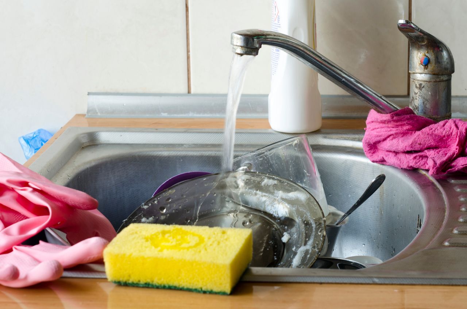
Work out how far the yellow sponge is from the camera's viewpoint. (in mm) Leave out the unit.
545
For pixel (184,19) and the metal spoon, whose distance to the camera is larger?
pixel (184,19)
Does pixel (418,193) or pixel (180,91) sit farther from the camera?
pixel (180,91)
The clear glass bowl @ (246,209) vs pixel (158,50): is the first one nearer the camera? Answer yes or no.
yes
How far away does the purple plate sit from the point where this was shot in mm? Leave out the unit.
796
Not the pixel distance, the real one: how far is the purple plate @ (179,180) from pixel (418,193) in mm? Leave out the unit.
245
